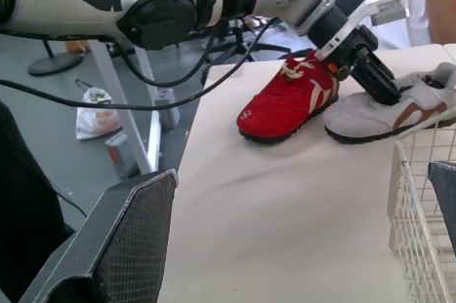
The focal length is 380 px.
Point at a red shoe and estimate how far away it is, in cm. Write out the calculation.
Position in the image: (303, 89)
Edges: (241, 134), (327, 68)
Apparent span = √((327 - 241)² + (134 - 68)²) = 108 px
Real span ≈ 13.3 cm
Depth = focal length × real span / apparent span = 380 × 13.3 / 108 = 46.8 cm
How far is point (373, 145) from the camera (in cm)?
43.2
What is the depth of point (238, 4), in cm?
36.4
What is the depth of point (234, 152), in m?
0.45
